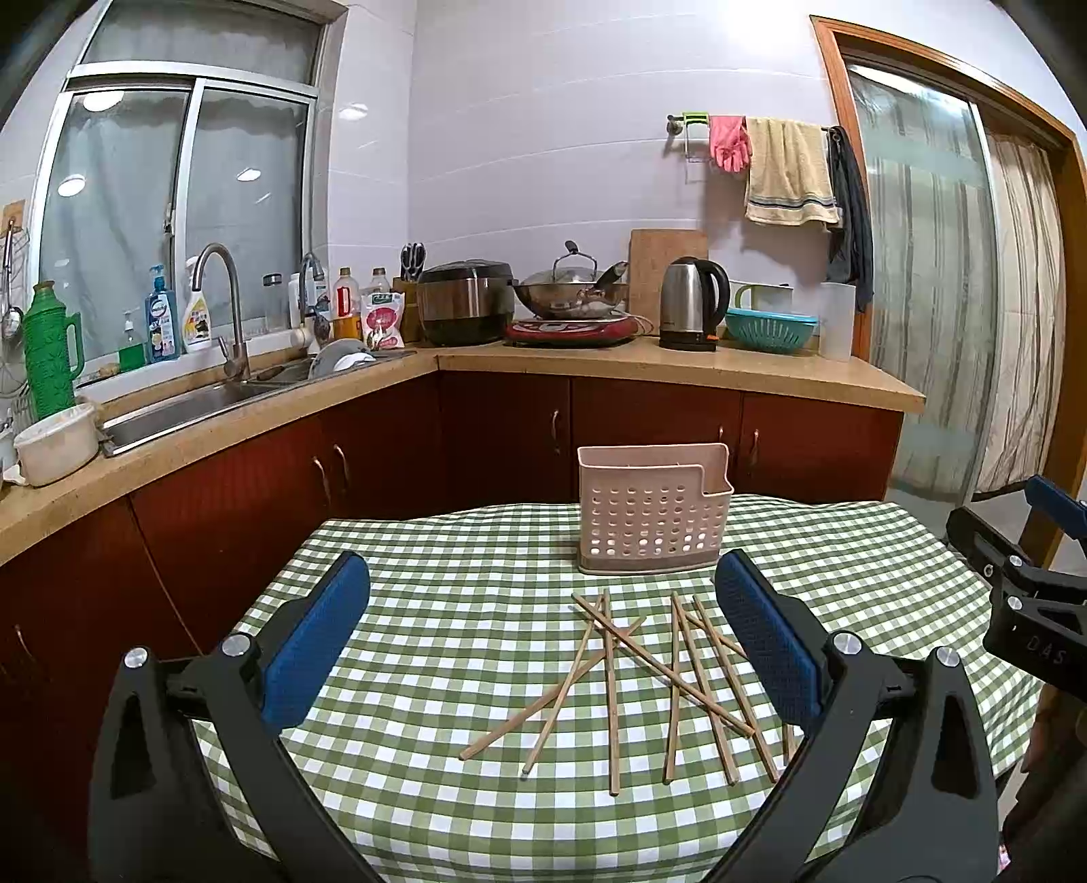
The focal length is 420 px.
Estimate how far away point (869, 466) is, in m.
0.675
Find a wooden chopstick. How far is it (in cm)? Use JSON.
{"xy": [715, 639], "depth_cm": 36.3}
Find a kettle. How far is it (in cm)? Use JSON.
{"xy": [692, 301], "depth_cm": 92.4}
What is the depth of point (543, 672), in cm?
34.8
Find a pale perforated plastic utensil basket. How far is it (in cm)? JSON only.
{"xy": [654, 504], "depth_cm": 45.2}
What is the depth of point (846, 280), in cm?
92.5
